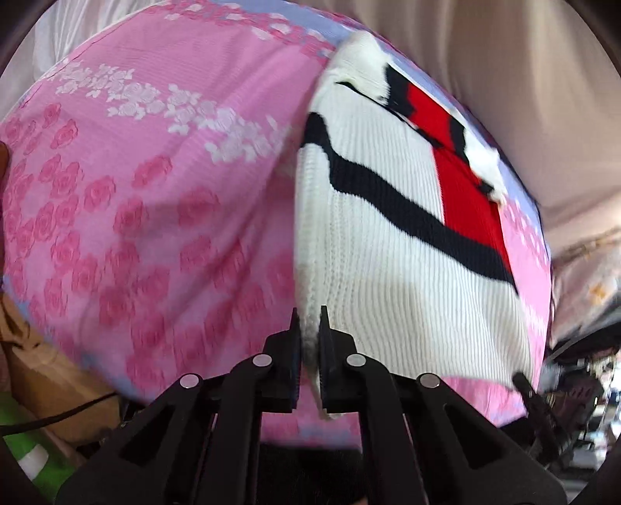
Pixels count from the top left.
I'd like to know which is nearer the camera: the point at x=383, y=255 or the point at x=333, y=97. Tell me briefly.
Should be the point at x=383, y=255.

I'd like to know which is nearer the camera: the point at x=239, y=170 or the point at x=376, y=144. Tell me briefly.
Should be the point at x=239, y=170.

I'd like to know which is nearer the camera: the point at x=344, y=347 or the point at x=371, y=183. Tell me briefly.
Should be the point at x=344, y=347.

